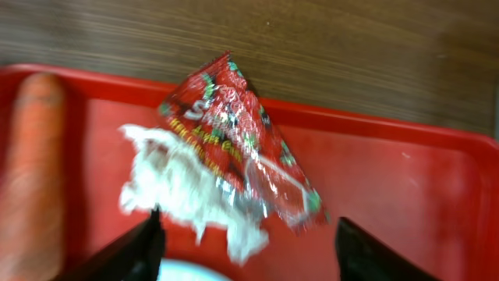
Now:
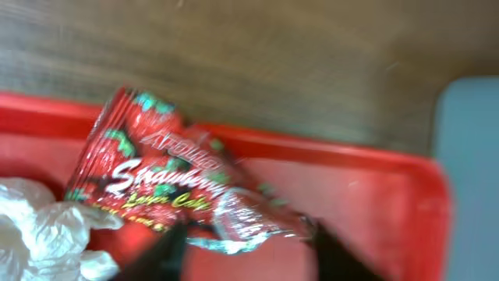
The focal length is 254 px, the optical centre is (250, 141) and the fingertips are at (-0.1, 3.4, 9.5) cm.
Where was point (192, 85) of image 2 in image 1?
[276, 79]
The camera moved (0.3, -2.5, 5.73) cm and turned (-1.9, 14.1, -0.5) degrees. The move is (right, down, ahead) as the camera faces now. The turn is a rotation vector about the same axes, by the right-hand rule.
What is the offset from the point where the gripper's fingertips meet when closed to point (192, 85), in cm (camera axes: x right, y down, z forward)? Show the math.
Match in image 1: (276, 79)
Lens distortion: small
Without the rotation = (276, 79) rotated by (1.9, -14.1, 0.5) degrees = (214, 70)
Parallax in x = 214 - 192 = 22 px
Pixels from centre = 214 - 250 = -36 px
Depth = (focal length · move right - pixels from centre · move ahead) / parallax = (254 · 0.3 - (-36) · 5.73) / 22 = (76.2 - (-206.28)) / 22 = 282.48 / 22 = 12.8 cm
Right of the camera = (x - centre x) · depth / focal length = (192 - 250) · 12.8 / 254 = -2.9 cm
Down from the camera = (y - centre y) · depth / focal length = (85 - 141) · 12.8 / 254 = -2.8 cm
From the fingertips = (right, down, depth) - fingertips = (-2.9, -2.8, 12.8) - (-0.1, 3.4, 9.5) = (-2.8, -6.2, 3.3) cm
Between the fingers? no
